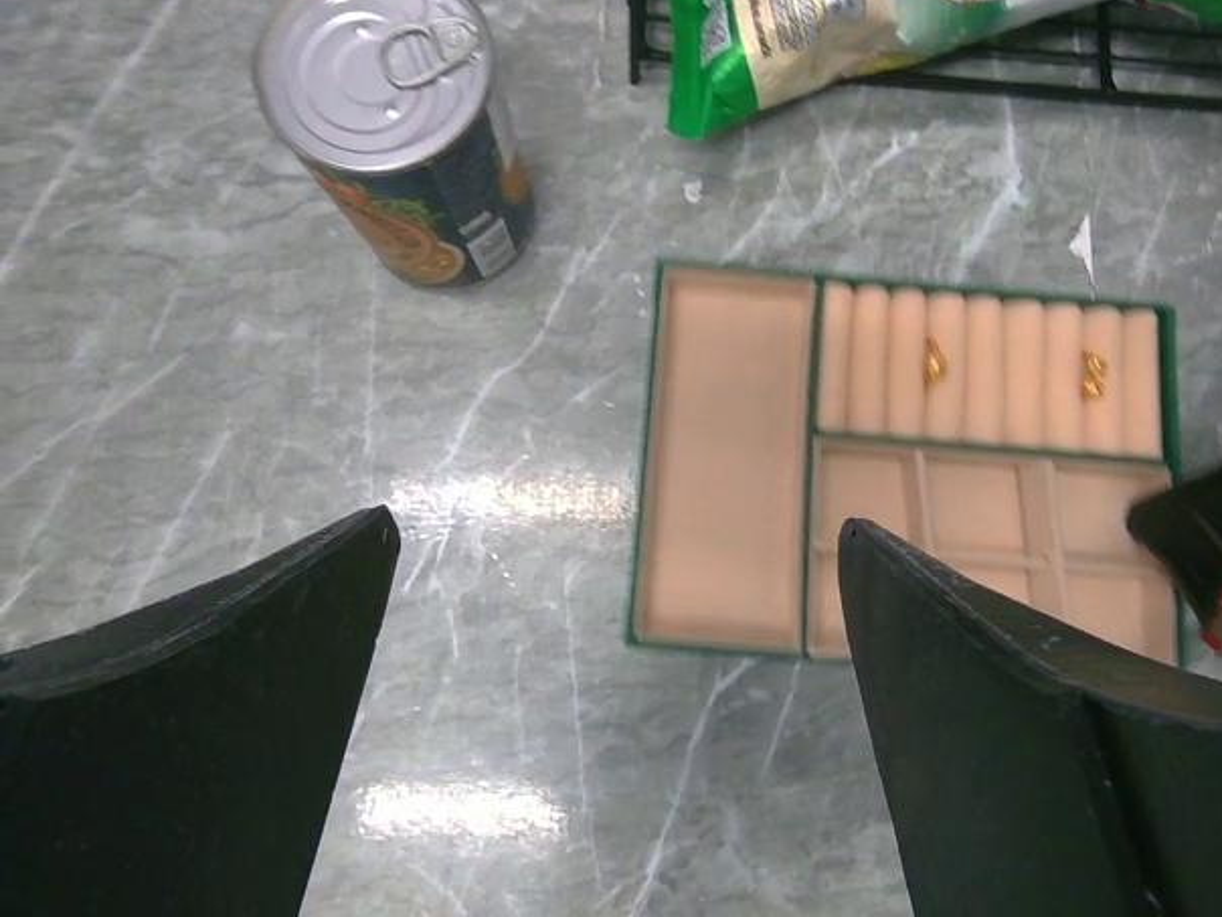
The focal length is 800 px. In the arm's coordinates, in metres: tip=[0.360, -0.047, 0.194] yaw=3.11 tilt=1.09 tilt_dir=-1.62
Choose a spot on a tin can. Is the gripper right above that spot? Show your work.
Tin can: pixel (375, 57)
Where the gripper would land: (615, 572)
Gap right in the image ≈ -0.079 m
Gap up in the image ≈ 0.153 m
Image right, in the arm's axes = (cos(yaw), sin(yaw)) = (cos(3.11), sin(3.11)) = (-1.000, 0.032)
Image up, in the arm's axes = (-sin(yaw), cos(yaw)) = (-0.032, -1.000)
Move = gap right × image right + gap up × image up = -0.079 × (-1.000, 0.032) + 0.153 × (-0.032, -1.000) = (0.074, -0.156) m
Target = tip + move = (0.360, -0.047) + (0.074, -0.156) = (0.434, -0.203) m
Length of the move = √(0.074² + (-0.156)²) = 0.173 m
Lined up (within 0.02 m)? 0.173 ≥ 0.02, so no
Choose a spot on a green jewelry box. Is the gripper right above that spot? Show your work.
Green jewelry box: pixel (992, 422)
Where the gripper would land: (615, 572)
Gap right in the image ≈ 0.150 m
Gap up in the image ≈ 0.061 m
Image right, in the arm's axes = (cos(yaw), sin(yaw)) = (cos(3.11), sin(3.11)) = (-1.000, 0.032)
Image up, in the arm's axes = (-sin(yaw), cos(yaw)) = (-0.032, -1.000)
Move = gap right × image right + gap up × image up = 0.150 × (-1.000, 0.032) + 0.061 × (-0.032, -1.000) = (-0.152, -0.056) m
Target = tip + move = (0.360, -0.047) + (-0.152, -0.056) = (0.208, -0.103) m
Length of the move = √((-0.152)² + (-0.056)²) = 0.162 m
Lined up (within 0.02 m)? 0.162 ≥ 0.02, so no
